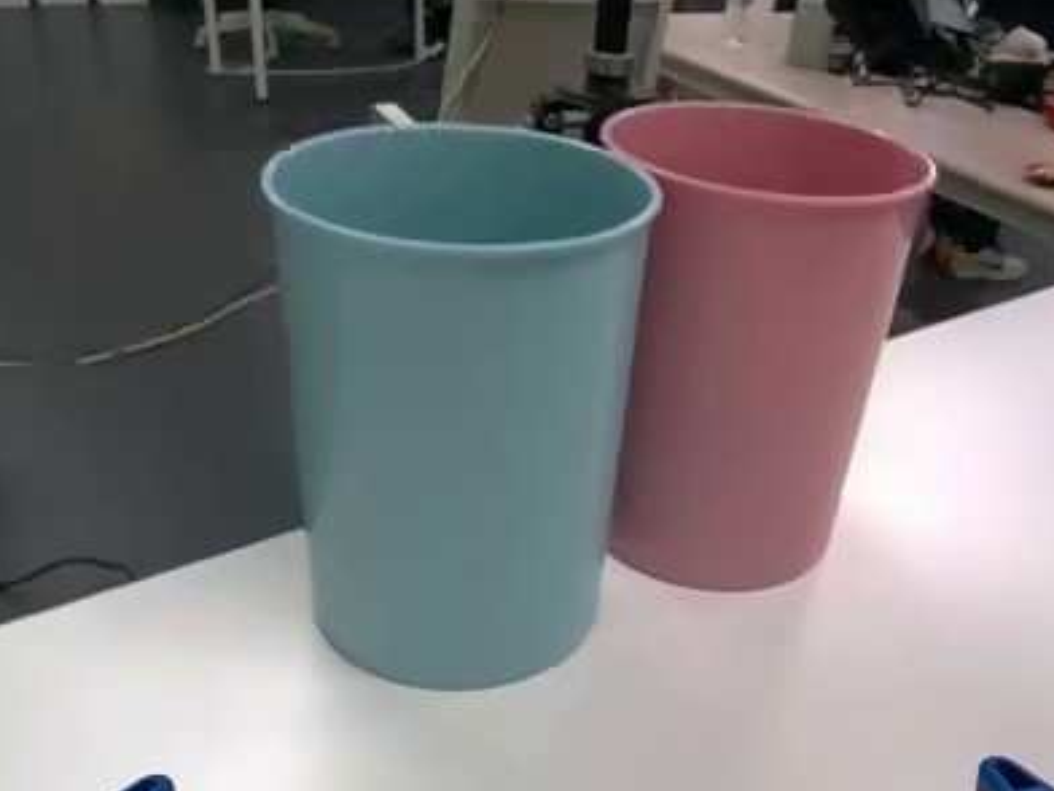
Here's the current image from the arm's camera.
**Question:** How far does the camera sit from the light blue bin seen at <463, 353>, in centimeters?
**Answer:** 39.6

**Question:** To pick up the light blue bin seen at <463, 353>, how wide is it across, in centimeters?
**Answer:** 14.1

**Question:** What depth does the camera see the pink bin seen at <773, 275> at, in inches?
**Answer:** 18.5

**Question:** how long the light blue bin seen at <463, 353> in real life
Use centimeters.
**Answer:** 26.5

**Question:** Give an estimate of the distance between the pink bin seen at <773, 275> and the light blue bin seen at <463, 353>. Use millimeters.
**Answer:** 156

